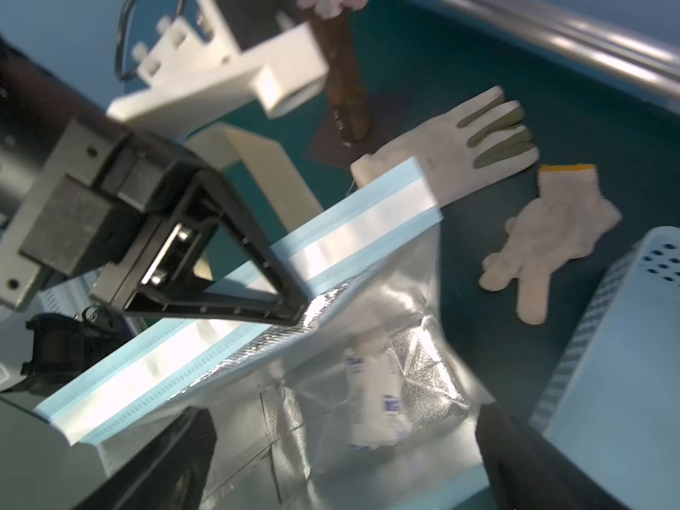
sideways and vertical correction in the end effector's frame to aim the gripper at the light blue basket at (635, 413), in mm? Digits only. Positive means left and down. -300, 189
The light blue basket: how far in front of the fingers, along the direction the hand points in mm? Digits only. 149
